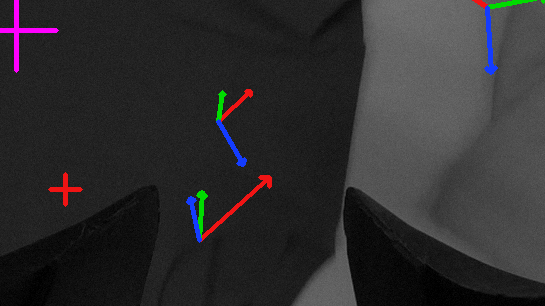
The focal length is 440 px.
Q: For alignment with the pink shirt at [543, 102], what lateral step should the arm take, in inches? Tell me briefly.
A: About 6.5 inches to the right, I think.
